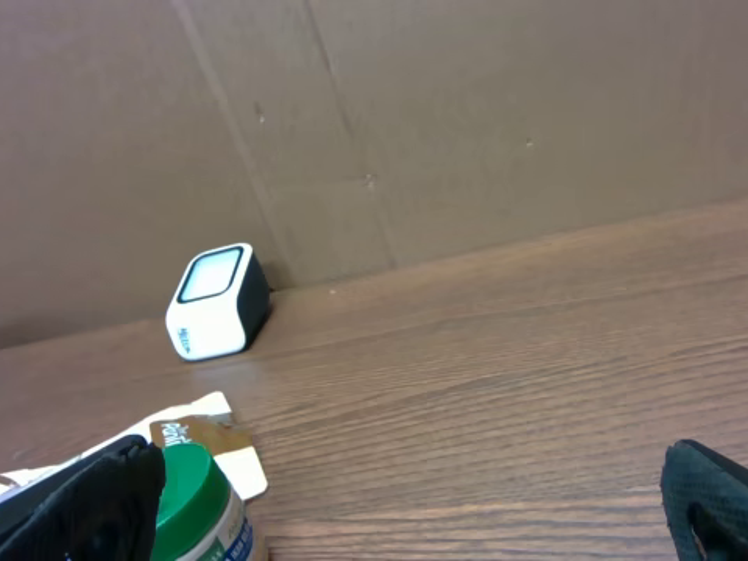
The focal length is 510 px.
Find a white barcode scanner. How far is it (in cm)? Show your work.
Location: (217, 310)
Edge pixels: (165, 315), (268, 290)
Span in pixels = √((268 − 165)² + (315 − 290)²) = 106 px
Physical span ≈ 11.9 cm
Depth = focal length × physical span / span in pixels = 510 × 11.9 / 106 = 57.3 cm
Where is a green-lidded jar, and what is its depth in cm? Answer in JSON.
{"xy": [203, 527], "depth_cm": 25.4}
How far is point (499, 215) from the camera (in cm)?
61.4
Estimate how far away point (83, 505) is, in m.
0.07
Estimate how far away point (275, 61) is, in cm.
56.6
